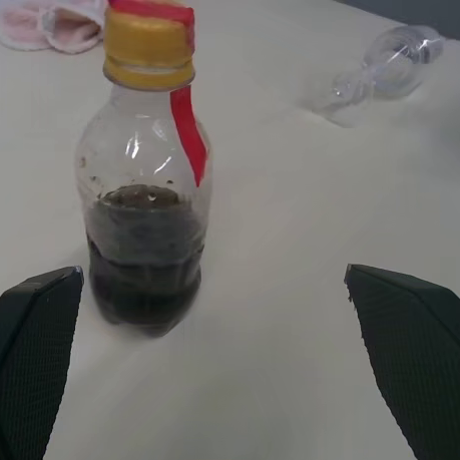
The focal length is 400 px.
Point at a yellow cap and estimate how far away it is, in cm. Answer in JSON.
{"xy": [148, 40], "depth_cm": 13.1}
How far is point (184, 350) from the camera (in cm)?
21.9
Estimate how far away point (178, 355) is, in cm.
21.7
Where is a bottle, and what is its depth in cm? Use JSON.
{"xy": [141, 162], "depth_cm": 16.2}
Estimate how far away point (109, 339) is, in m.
0.220
